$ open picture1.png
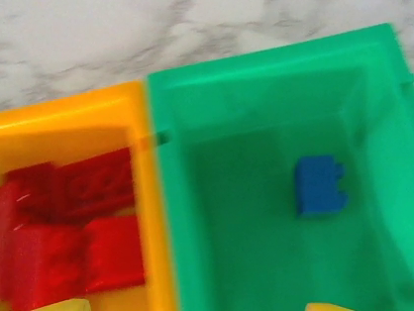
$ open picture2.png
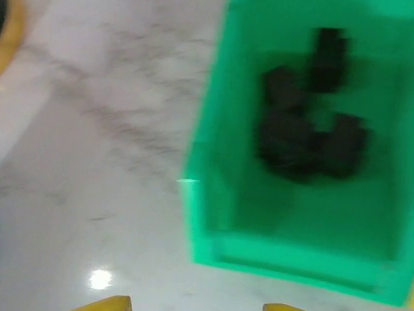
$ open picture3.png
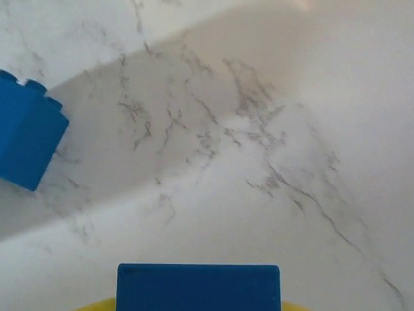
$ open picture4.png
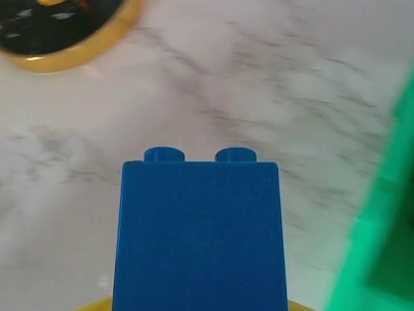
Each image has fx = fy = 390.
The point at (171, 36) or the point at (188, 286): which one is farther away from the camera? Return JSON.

{"estimate": "point at (171, 36)"}

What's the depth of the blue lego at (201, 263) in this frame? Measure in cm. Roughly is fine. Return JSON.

{"estimate_cm": 7}

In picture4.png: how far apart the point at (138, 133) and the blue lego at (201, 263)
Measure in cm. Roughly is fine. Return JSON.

{"estimate_cm": 23}

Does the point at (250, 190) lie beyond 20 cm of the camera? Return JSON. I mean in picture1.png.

{"estimate": true}

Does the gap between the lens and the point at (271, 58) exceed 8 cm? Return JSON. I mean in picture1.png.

{"estimate": true}

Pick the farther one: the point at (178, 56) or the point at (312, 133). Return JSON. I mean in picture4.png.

{"estimate": "point at (178, 56)"}

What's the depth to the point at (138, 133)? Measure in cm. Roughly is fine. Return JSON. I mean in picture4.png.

{"estimate_cm": 29}

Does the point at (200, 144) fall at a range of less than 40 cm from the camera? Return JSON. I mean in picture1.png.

{"estimate": true}

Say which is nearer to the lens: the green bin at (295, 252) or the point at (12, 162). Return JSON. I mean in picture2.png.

{"estimate": "green bin at (295, 252)"}

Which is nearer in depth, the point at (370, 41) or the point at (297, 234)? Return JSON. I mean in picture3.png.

{"estimate": "point at (297, 234)"}

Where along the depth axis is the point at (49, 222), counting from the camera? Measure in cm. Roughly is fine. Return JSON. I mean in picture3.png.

{"estimate_cm": 17}

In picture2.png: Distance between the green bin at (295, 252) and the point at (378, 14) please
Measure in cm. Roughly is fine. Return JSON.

{"estimate_cm": 16}

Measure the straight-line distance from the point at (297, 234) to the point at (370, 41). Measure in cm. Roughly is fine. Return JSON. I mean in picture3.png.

{"estimate_cm": 10}

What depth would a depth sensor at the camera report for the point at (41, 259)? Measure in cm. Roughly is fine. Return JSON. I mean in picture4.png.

{"estimate_cm": 26}

